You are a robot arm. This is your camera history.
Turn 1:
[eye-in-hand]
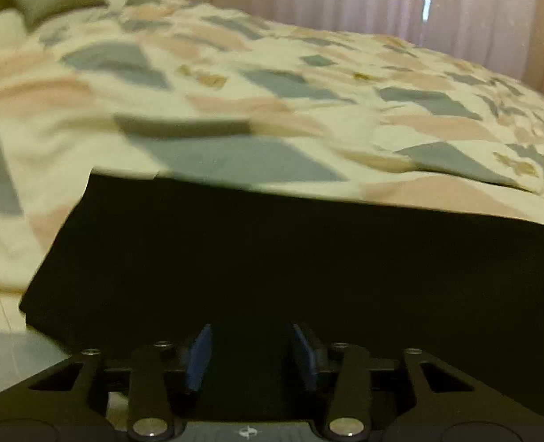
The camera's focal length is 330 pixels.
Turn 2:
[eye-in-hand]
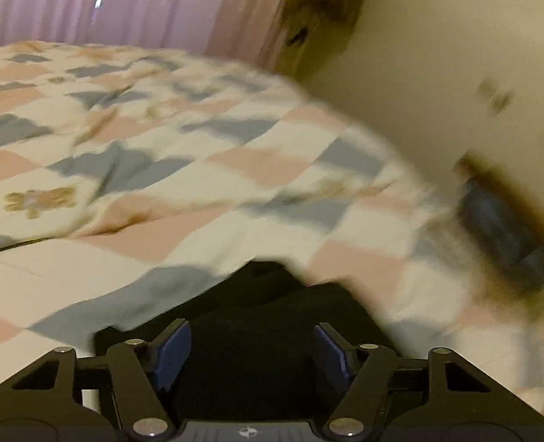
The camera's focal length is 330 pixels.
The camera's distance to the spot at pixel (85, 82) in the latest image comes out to 23.5 in.
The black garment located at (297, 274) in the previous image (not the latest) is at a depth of 7.4 in.
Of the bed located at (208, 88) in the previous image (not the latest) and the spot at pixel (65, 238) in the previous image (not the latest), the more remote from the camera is the bed located at (208, 88) in the previous image (not the latest).
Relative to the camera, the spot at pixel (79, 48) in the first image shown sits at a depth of 16.6 in.
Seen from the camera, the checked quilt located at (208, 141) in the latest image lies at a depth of 22.1 in.
